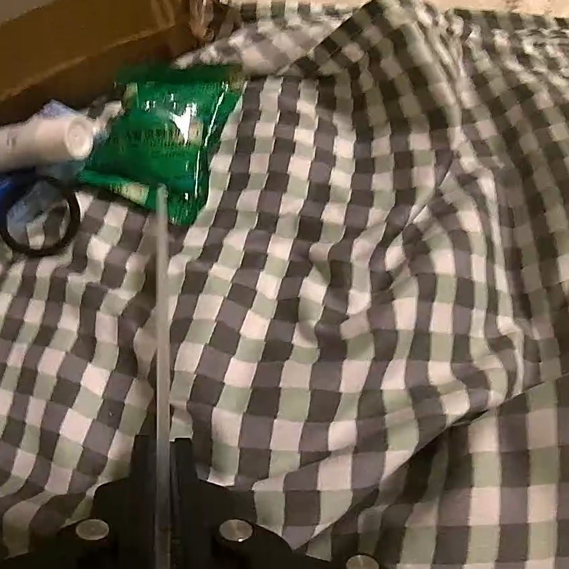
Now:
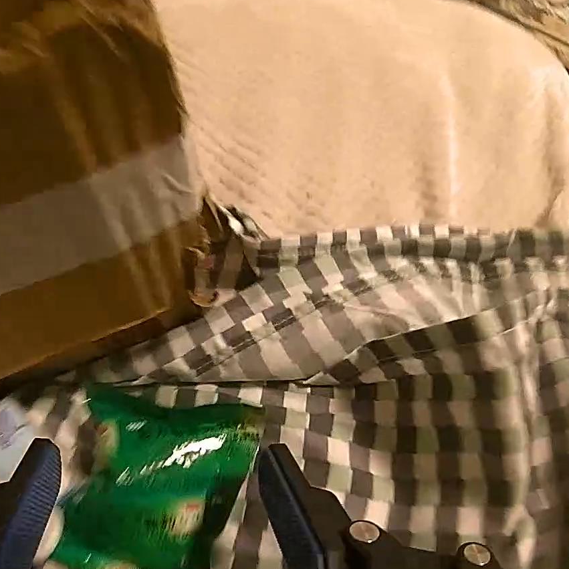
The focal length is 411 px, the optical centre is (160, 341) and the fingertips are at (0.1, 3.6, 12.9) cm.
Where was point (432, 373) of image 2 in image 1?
[367, 50]
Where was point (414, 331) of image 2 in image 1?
[344, 22]
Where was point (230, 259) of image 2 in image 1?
[226, 27]
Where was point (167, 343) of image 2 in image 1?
[176, 61]
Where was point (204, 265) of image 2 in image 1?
out of view
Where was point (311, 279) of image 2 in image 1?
[279, 22]
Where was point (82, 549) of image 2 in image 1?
[107, 174]
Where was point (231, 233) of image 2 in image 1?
[224, 7]
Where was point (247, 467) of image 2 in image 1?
[233, 108]
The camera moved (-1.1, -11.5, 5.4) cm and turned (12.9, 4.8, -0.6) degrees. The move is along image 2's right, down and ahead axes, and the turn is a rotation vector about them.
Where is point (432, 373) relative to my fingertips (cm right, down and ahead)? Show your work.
Match in image 1: (367, 50)
Lens distortion: too large to triangulate
Estimated depth ≈ 12.3 cm
Right of the camera ≈ 9.7 cm
Down from the camera ≈ 1.1 cm
From the fingertips = (right, down, depth) − fingertips = (9.7, 1.1, 12.3) − (0.1, 3.6, 12.9) = (9.6, -2.5, -0.6) cm
Would the fingertips close on that exact spot? no
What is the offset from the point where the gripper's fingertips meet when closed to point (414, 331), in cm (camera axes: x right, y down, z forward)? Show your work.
Match in image 1: (344, 22)
Lens distortion: too large to triangulate
Estimated depth ≈ 12.5 cm
Right of the camera ≈ 8.9 cm
Down from the camera ≈ -0.3 cm
From the fingertips = (right, down, depth) − fingertips = (8.9, -0.3, 12.5) − (0.1, 3.6, 12.9) = (8.8, -3.9, -0.4) cm
Would the fingertips close on that exact spot? no
